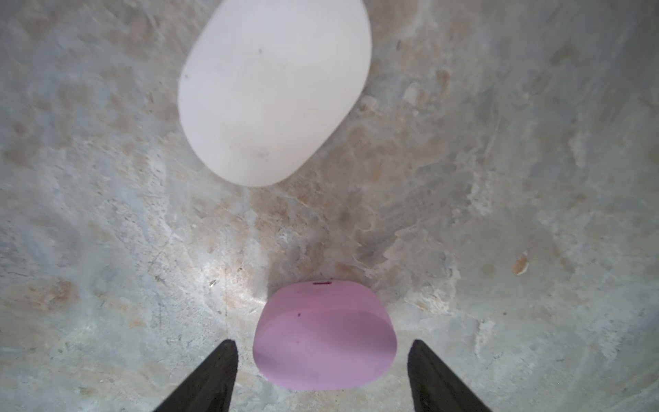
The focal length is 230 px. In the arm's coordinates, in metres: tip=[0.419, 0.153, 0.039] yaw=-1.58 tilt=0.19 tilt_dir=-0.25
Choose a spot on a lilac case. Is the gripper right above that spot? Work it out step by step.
Lilac case: pixel (321, 359)
Going straight down, the gripper lands at: (320, 350)
Offset right in the image ≈ 0.000 m
Offset up in the image ≈ -0.001 m
Image right, in the arm's axes = (cos(yaw), sin(yaw)) = (cos(-1.58), sin(-1.58)) = (-0.009, -1.000)
Image up, in the arm's axes = (-sin(yaw), cos(yaw)) = (1.000, -0.009)
Move = offset right × image right + offset up × image up = 0.000 × (-0.009, -1.000) + (-0.001) × (1.000, -0.009) = (-0.001, 0.000) m
Target = tip + move = (0.419, 0.153) + (-0.001, 0.000) = (0.418, 0.153) m
Distance to move = √((-0.001)² + 0.000²) = 0.001 m
Lined up (within 0.02 m)? 0.001 < 0.02, so yes
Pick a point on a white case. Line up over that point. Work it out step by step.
White case: pixel (274, 92)
Going straight down, the gripper lands at: (320, 350)
Offset right in the image ≈ -0.014 m
Offset up in the image ≈ 0.089 m
Image right, in the arm's axes = (cos(yaw), sin(yaw)) = (cos(-1.58), sin(-1.58)) = (-0.009, -1.000)
Image up, in the arm's axes = (-sin(yaw), cos(yaw)) = (1.000, -0.009)
Move = offset right × image right + offset up × image up = -0.014 × (-0.009, -1.000) + 0.089 × (1.000, -0.009) = (0.089, 0.013) m
Target = tip + move = (0.419, 0.153) + (0.089, 0.013) = (0.508, 0.166) m
Distance to move = √(0.089² + 0.013²) = 0.090 m
Already lined up (within 0.02 m)? 0.090 ≥ 0.02, so no
